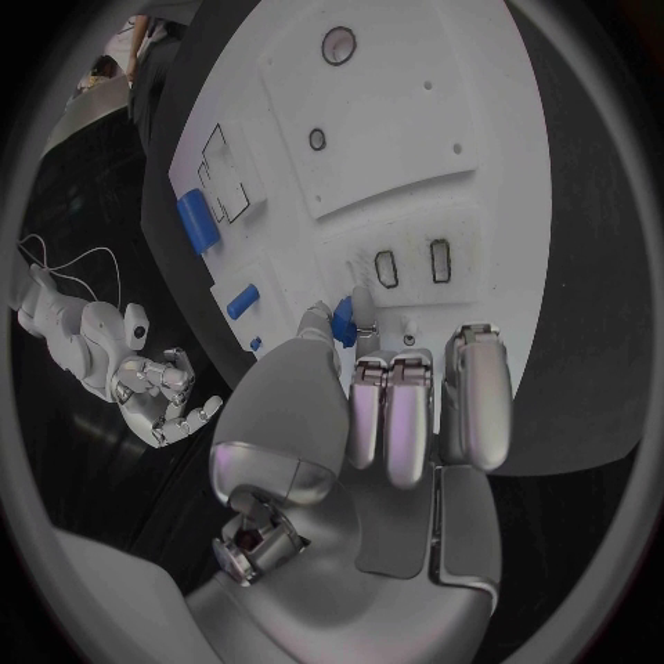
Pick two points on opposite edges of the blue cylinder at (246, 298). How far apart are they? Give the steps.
Real span ≈ 3.7 cm
Edges: (229, 314), (257, 289)
Span in the image = √((257 − 229)² + (314 − 289)²) = 38 px
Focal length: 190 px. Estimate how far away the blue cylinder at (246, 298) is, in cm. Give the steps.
Depth = focal length × real span / span in the image = 190 × 3.7 / 38 = 18.5 cm
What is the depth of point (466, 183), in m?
0.076
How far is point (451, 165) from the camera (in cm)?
7.1
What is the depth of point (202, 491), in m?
0.807
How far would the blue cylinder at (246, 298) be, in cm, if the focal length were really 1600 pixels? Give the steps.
Depth = focal length × real span / span in the image = 1600 × 3.7 / 38 = 155.8 cm
